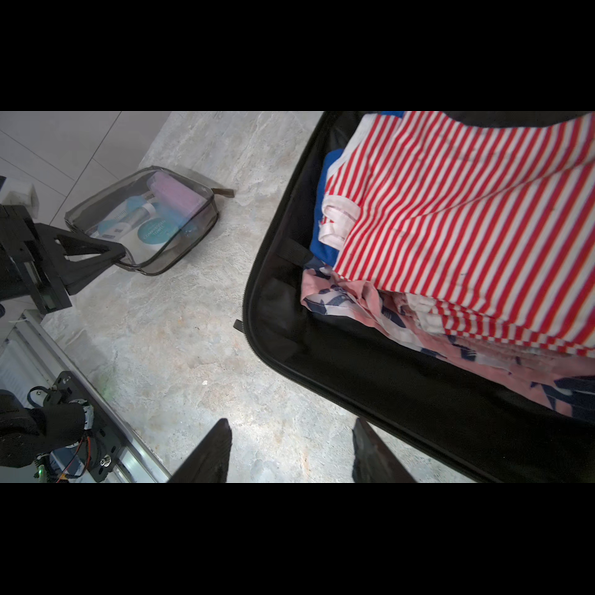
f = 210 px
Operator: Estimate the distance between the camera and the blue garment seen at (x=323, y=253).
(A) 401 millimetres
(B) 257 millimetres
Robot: (B)
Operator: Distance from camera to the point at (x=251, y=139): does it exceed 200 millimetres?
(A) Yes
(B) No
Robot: (A)
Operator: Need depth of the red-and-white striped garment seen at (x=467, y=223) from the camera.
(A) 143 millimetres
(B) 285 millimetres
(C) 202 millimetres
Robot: (C)
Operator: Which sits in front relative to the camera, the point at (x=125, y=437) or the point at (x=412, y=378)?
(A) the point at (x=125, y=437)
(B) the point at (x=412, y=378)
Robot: (B)
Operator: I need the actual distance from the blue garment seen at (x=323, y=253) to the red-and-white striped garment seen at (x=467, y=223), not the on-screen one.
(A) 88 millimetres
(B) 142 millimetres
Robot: (B)
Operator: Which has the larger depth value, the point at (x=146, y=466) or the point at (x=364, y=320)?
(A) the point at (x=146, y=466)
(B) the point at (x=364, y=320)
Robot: (A)
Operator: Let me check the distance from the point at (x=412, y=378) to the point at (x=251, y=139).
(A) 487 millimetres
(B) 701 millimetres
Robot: (A)
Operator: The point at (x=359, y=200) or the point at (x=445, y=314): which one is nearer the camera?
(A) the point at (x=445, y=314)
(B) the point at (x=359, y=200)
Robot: (A)
